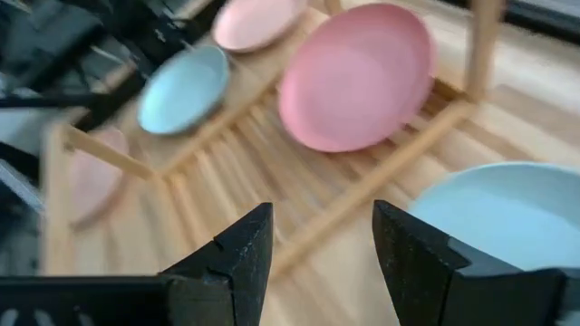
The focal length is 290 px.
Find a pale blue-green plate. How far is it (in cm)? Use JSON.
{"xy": [186, 86], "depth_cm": 56.1}
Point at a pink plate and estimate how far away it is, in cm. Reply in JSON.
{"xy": [355, 87], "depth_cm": 35.8}
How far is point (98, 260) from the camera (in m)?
0.445
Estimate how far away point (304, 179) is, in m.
0.358
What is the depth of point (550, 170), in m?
0.235
